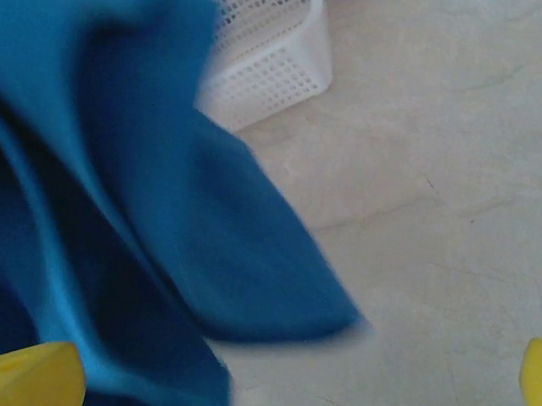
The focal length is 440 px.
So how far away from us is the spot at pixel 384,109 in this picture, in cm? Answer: 45.1 cm
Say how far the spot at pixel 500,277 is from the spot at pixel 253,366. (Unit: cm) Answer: 20.9 cm
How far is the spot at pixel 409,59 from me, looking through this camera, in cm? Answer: 47.0 cm
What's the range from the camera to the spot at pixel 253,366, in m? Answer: 0.376 m
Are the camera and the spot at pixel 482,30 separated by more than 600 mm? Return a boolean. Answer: False
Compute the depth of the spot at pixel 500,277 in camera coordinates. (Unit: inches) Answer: 11.7 in
